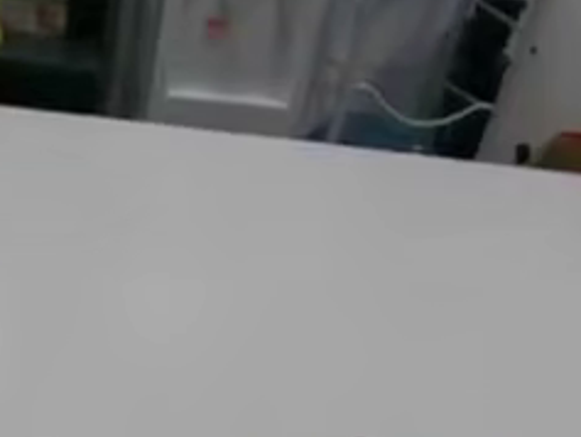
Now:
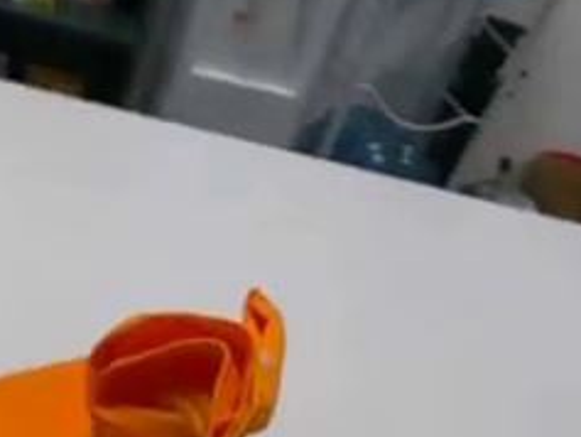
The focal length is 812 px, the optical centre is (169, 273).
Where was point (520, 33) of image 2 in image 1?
[522, 6]
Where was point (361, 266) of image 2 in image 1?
[468, 290]
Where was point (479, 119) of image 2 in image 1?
[491, 104]
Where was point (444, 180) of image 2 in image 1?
hidden
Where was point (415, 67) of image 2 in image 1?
[409, 61]
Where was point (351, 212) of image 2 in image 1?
[427, 212]
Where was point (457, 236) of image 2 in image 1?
[580, 228]
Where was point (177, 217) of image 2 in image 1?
[176, 252]
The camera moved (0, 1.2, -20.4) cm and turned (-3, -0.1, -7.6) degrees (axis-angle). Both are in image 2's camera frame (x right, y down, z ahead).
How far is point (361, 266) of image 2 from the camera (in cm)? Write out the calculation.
Same point in image 1: (468, 290)
Lens distortion: small
With the camera's turn undone = (468, 290) rotated by (3, 0.1, 7.6) degrees = (467, 287)
Parallax in x = 467 − 361 = 106 px
Pixels from centre = 467 − 169 = 298 px
Depth = (focal length × move right − pixels from centre × move ahead) ÷ parallax = (812 × 0 − 298 × (-20.4)) ÷ 106 = (0 − (-6079.2)) ÷ 106 = 6079.2 ÷ 106 = 57.4 cm
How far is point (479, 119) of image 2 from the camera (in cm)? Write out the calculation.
Same point in image 1: (491, 104)
Lens distortion: small
With the camera's turn undone = (491, 104) rotated by (3, 0.1, 7.6) degrees = (519, 104)
Parallax in x = 519 − 479 = 40 px
Pixels from centre = 519 − 169 = 350 px
Depth = (focal length × move right − pixels from centre × move ahead) ÷ parallax = (812 × 0 − 350 × (-20.4)) ÷ 40 = (0 − (-7140)) ÷ 40 = 7140 ÷ 40 = 178.5 cm
